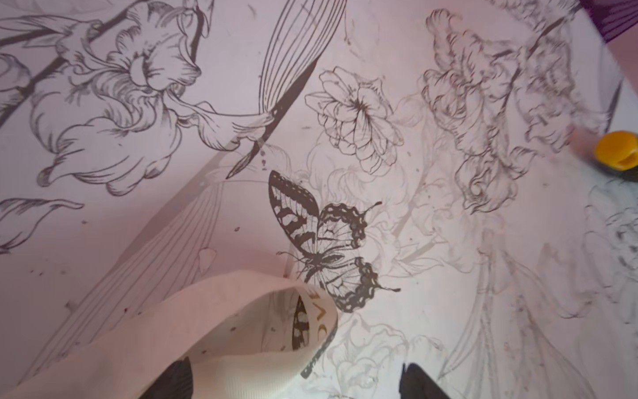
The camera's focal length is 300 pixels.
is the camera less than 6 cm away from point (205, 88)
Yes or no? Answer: no
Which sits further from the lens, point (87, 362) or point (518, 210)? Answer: I think point (518, 210).
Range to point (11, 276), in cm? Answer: Close to 10.1 cm.
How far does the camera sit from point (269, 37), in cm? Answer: Its depth is about 17.0 cm.
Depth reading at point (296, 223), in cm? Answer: It's about 15.0 cm away.
